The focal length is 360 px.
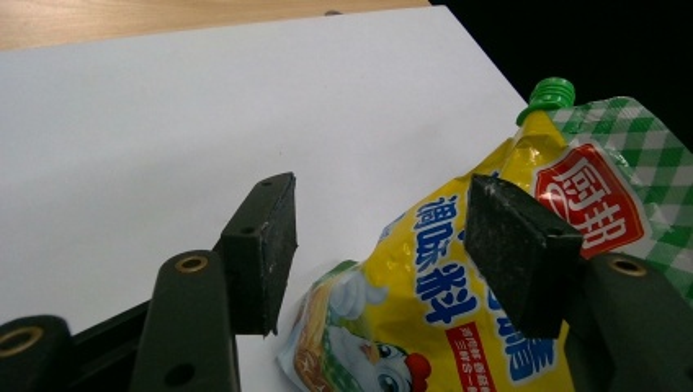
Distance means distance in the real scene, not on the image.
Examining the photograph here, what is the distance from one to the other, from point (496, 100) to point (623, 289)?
1.662 feet

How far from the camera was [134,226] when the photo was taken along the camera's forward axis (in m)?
0.208

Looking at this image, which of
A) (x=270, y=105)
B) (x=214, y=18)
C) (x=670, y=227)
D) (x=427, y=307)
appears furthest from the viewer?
(x=214, y=18)

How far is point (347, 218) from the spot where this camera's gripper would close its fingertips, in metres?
0.178

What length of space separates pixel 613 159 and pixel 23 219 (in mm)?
264

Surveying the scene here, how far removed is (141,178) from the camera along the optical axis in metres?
0.223

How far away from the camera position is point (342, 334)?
0.542 ft

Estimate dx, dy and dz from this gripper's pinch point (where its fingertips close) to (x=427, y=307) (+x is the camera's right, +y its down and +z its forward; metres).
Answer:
(0.022, 0.042, 0.027)

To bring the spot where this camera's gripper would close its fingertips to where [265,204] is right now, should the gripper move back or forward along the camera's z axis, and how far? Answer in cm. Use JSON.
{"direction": "back", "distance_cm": 2.6}

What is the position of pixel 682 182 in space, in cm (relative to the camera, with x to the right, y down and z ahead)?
(8.7, -0.4, 9.2)

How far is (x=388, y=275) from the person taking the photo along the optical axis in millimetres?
154

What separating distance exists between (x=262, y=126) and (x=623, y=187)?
0.243 metres

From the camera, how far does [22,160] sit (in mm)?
195

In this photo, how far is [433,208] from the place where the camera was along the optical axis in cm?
16.5

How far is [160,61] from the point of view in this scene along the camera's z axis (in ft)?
0.881

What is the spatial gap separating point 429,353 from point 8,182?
22.9 centimetres

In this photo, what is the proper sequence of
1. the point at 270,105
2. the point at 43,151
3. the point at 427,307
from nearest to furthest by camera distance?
the point at 427,307, the point at 43,151, the point at 270,105

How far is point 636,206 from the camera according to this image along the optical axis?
100 mm

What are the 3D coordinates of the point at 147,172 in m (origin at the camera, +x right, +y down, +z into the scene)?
(-0.127, -0.015, 0.226)

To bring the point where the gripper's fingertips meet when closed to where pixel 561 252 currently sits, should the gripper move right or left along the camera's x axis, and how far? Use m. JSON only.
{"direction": "right", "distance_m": 0.033}

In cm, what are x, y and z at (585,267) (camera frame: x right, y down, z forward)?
(4.7, 1.4, 7.0)

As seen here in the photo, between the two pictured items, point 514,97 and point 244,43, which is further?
point 514,97

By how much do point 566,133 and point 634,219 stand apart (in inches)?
1.63

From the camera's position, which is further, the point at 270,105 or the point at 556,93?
the point at 270,105

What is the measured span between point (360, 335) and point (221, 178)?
15.1 cm

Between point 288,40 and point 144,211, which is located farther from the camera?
point 288,40

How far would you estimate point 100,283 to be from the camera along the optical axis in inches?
7.39
